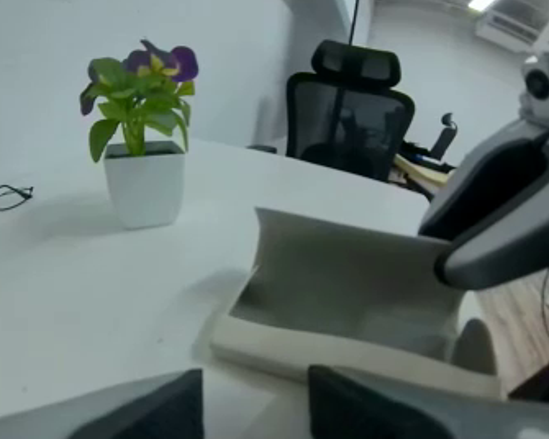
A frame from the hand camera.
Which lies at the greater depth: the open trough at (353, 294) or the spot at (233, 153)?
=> The spot at (233, 153)
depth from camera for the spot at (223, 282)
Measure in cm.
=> 16.1 centimetres
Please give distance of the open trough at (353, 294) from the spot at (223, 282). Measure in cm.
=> 8.5 centimetres
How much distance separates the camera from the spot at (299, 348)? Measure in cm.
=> 10.6 centimetres
